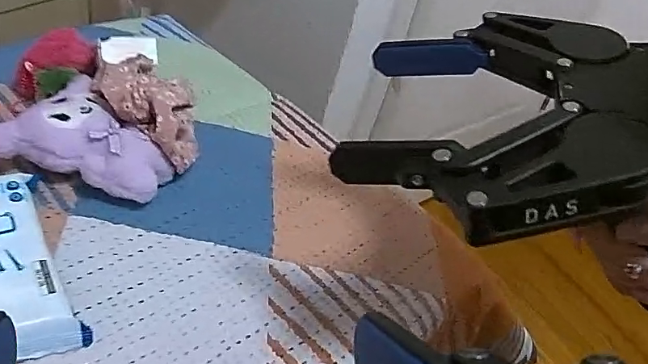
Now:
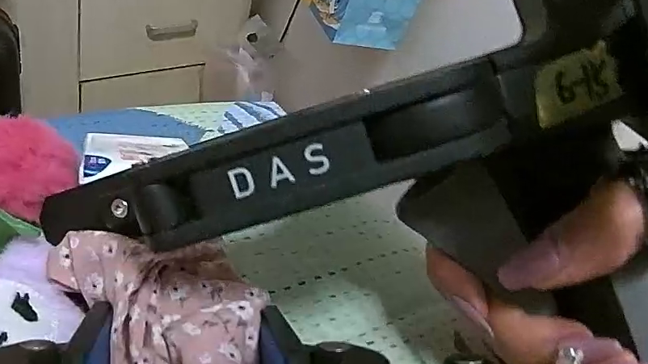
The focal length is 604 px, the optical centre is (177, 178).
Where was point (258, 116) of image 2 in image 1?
[159, 23]
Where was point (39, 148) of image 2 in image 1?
[77, 42]
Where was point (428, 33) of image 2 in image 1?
out of view
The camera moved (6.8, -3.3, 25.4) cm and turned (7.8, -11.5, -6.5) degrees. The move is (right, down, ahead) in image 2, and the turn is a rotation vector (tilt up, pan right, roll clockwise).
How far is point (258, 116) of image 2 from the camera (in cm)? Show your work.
Same point in image 1: (159, 23)
Lens distortion: small
With the camera's turn undone = (159, 23) rotated by (-7.8, 11.5, 6.5) degrees = (293, 112)
Parallax in x = 293 − 258 = 35 px
Pixels from centre = 293 − 177 = 116 px
Depth = (focal length × move right − pixels from centre × move ahead) / parallax = (604 × 6.8 − 116 × 25.4) / 35 = (4107.2 − 2946.4) / 35 = 1160.8 / 35 = 33.2 cm
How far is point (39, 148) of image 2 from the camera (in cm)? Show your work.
Same point in image 1: (77, 42)
Lens distortion: small
With the camera's turn undone = (77, 42) rotated by (-7.8, 11.5, 6.5) degrees = (211, 124)
Parallax in x = 211 − 39 = 172 px
Pixels from centre = 211 − 177 = 34 px
Depth = (focal length × move right − pixels from centre × move ahead) / parallax = (604 × 6.8 − 34 × 25.4) / 172 = (4107.2 − 863.6) / 172 = 3243.6 / 172 = 18.9 cm
